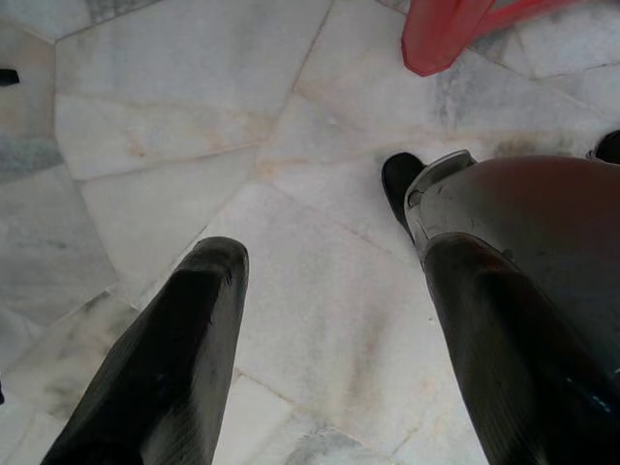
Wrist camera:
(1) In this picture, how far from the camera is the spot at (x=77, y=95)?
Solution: 64.8 cm
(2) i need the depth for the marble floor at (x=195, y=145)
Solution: 63.4 cm
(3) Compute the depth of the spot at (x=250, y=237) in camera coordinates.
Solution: 64.7 cm
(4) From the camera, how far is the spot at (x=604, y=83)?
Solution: 56.0 cm
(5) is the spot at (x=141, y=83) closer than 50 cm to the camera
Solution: no
